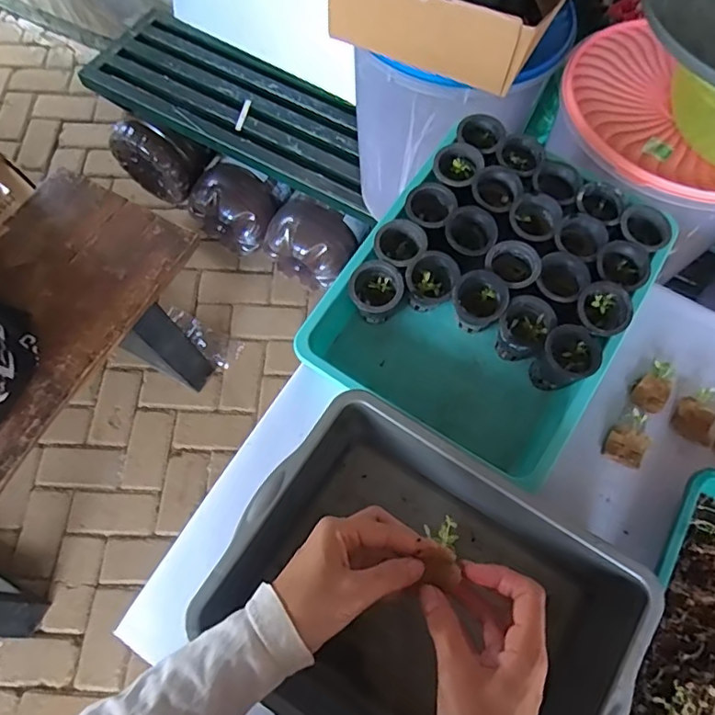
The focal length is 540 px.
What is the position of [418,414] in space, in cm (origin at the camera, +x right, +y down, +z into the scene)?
(6.3, 5.8, 55.2)

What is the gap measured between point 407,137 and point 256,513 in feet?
2.16

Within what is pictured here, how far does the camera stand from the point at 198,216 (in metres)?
1.42

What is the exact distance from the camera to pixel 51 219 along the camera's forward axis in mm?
1064

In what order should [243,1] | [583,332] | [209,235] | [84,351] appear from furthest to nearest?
[209,235], [243,1], [84,351], [583,332]

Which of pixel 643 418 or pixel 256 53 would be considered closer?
pixel 643 418

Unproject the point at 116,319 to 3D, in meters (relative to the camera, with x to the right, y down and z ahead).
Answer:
(-0.447, -0.071, 1.000)

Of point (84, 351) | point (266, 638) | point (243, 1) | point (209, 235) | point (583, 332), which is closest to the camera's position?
point (266, 638)

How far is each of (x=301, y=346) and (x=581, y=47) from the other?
0.62 m

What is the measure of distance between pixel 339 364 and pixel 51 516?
1085 millimetres

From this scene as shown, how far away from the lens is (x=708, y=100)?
0.62m

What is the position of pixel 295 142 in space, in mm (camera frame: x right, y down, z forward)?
(-136, -472, 1187)

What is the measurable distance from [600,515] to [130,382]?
1221mm

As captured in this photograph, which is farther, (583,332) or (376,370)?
(376,370)

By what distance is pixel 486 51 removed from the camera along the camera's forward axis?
66.8cm

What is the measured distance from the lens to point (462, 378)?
564 mm

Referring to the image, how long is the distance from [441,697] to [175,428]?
3.855 ft

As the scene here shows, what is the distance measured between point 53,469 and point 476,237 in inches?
48.16

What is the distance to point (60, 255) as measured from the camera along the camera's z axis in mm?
1050

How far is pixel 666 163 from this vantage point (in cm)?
69.6

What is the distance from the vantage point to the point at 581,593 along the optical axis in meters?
0.48

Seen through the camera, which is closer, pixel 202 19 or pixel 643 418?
pixel 643 418

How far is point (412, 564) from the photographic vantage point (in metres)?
0.37
